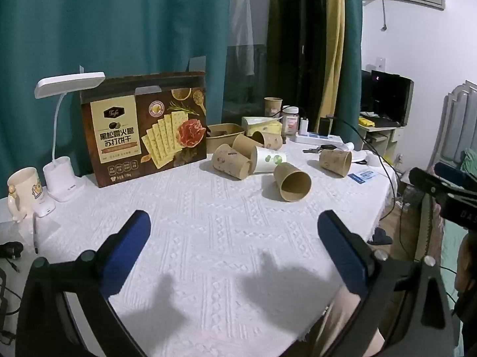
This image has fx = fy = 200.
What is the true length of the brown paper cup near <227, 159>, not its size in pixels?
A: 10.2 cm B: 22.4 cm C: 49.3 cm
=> A: 10.2 cm
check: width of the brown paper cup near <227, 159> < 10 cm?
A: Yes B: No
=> A: Yes
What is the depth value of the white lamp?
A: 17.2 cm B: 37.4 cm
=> B: 37.4 cm
